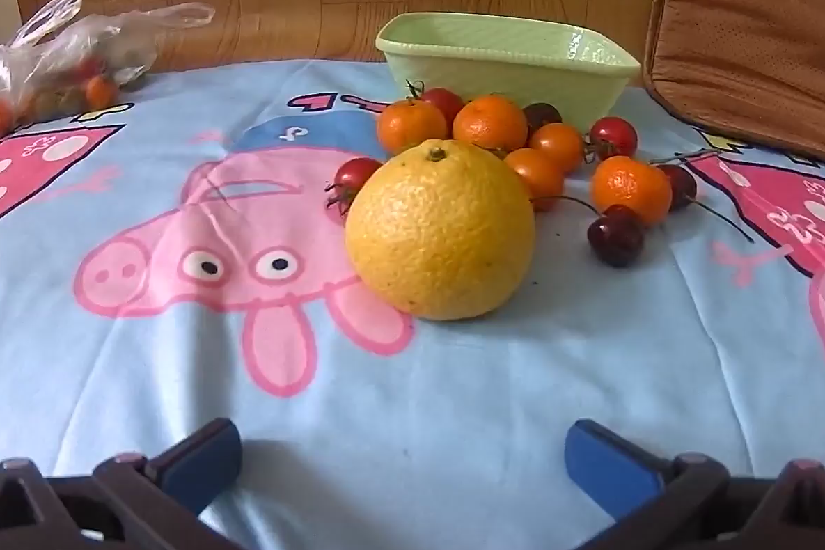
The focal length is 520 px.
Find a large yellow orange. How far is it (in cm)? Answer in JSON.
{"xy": [441, 227], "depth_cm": 15.8}
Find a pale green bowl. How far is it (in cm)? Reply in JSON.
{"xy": [576, 69], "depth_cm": 27.3}
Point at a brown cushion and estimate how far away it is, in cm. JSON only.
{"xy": [778, 38], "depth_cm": 38.7}
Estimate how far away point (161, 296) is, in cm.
19.2
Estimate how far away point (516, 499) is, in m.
0.136
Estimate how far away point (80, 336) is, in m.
0.176
